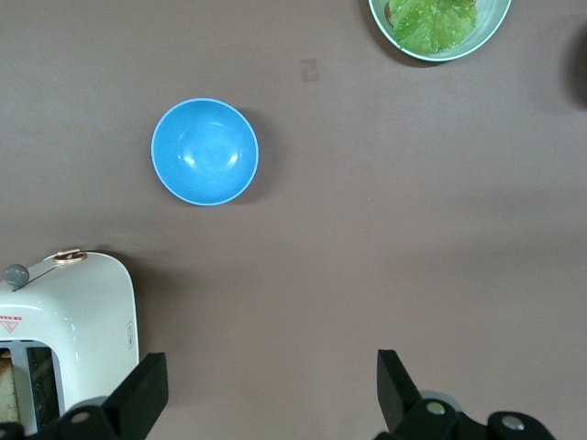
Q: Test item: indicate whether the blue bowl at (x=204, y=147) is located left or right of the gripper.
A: Hmm, left.
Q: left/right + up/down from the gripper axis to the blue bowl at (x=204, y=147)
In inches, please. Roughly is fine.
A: You'd move 5in to the left and 6in up.
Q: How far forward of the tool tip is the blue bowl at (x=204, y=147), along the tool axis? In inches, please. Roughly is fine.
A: About 14in along the axis.
